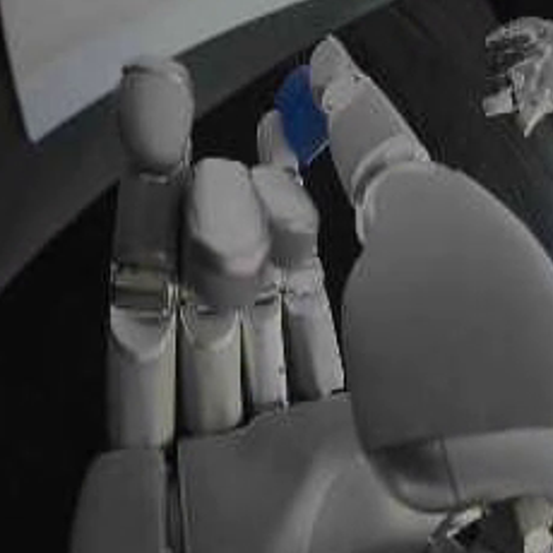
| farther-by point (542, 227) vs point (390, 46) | 0.340 m |
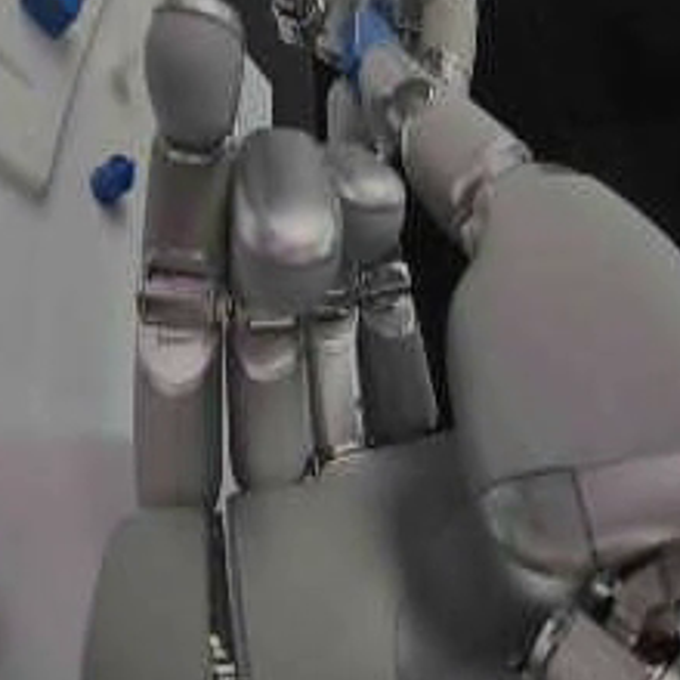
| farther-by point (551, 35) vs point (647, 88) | 0.096 m |
